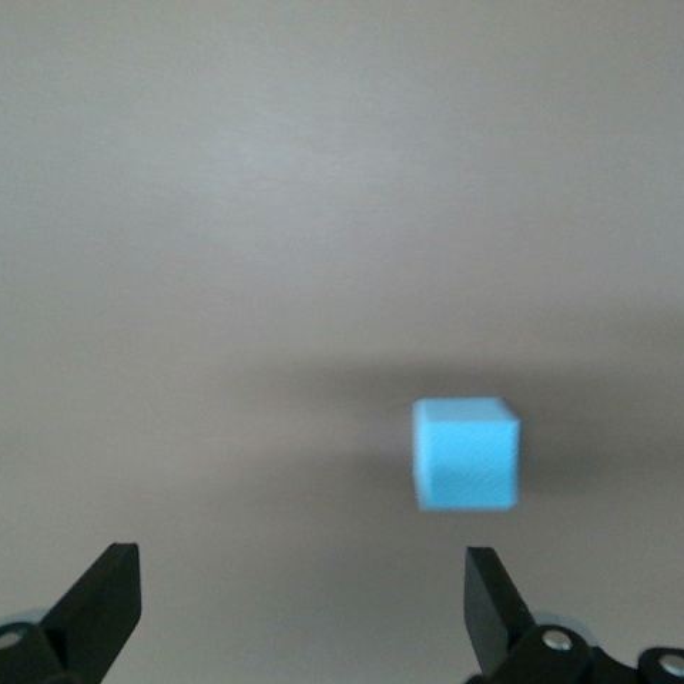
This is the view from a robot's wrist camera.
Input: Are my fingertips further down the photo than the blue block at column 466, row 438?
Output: yes
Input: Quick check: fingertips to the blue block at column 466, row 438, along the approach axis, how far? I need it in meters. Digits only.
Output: 0.197
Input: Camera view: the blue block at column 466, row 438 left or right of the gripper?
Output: right
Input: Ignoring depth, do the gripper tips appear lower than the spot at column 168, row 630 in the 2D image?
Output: no
